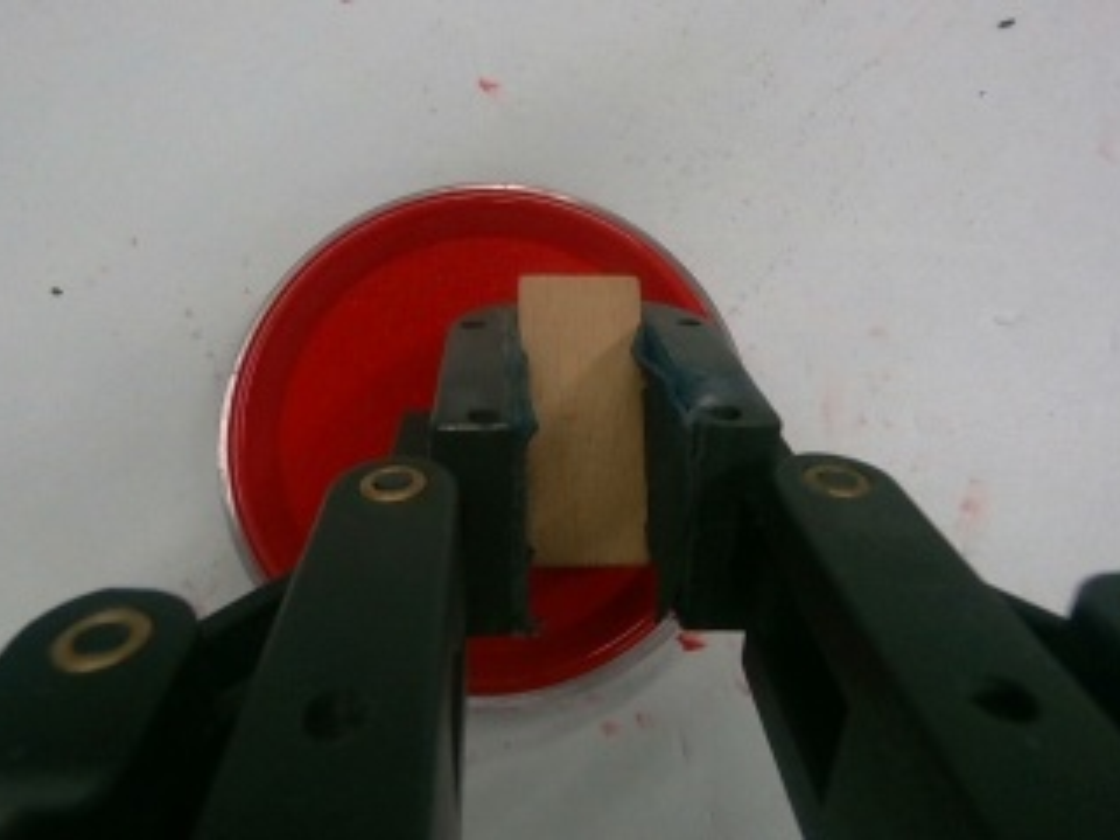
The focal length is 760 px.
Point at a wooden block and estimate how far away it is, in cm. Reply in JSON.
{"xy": [579, 309], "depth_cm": 10.2}
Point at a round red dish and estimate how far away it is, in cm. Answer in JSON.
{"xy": [428, 260], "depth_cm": 12.2}
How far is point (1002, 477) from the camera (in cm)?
12.5
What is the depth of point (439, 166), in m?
0.14
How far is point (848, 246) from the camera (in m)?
0.13
